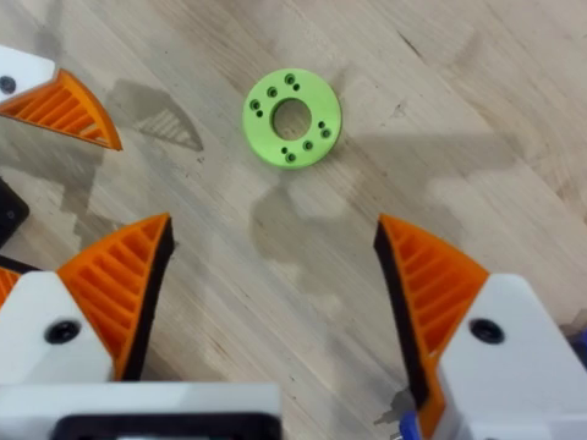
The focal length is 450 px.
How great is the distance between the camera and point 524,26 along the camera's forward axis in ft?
1.285

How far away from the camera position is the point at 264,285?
0.455 metres

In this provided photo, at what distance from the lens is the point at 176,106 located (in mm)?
431

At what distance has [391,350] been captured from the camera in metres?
0.455

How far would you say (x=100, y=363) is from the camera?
10.9 centimetres

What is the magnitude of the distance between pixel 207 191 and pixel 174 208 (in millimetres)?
40

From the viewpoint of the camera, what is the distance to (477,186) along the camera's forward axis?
0.419 metres

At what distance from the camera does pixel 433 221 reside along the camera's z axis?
0.428 m

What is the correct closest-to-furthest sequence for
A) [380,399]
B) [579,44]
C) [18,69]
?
[18,69] < [579,44] < [380,399]

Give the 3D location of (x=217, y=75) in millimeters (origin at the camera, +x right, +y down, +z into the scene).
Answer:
(-73, -139, 422)

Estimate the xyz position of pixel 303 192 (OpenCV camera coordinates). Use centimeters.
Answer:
(1.0, -2.7, 43.5)

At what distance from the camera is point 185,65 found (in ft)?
1.388

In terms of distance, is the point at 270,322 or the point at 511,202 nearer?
the point at 511,202

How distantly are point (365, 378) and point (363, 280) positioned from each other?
104 millimetres

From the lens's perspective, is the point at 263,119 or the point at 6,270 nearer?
the point at 6,270

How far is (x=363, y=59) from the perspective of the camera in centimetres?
40.8

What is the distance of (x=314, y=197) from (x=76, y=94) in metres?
0.233

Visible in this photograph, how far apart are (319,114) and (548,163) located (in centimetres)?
20.6

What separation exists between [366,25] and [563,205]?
9.38 inches

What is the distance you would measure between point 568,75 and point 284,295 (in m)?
0.320

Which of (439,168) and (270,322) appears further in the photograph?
(270,322)

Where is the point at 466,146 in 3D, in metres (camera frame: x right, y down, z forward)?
(0.155, -0.067, 0.414)

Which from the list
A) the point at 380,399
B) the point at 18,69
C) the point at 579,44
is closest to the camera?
the point at 18,69
